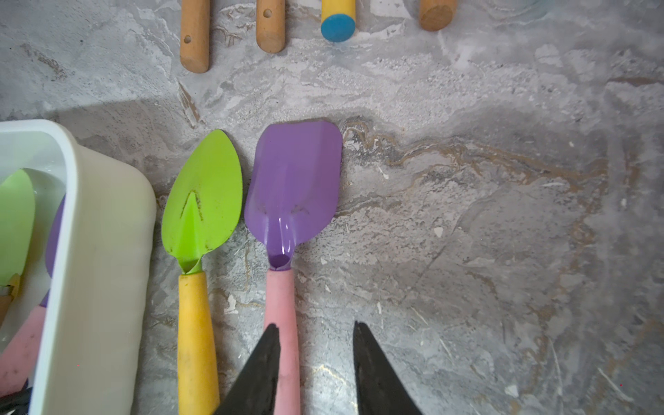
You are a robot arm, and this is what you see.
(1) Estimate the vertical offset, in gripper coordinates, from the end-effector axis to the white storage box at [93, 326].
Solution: 4.0 centimetres down
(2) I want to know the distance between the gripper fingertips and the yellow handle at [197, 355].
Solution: 10.4 centimetres
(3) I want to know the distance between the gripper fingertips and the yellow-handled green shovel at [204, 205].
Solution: 12.0 centimetres
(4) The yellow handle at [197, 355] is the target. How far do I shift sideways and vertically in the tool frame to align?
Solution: 7.9 centimetres left / 6.1 centimetres down
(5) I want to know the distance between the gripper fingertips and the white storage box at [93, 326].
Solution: 15.1 centimetres
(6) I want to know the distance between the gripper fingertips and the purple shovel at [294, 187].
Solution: 8.5 centimetres
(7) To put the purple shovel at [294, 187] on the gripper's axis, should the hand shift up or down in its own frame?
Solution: up
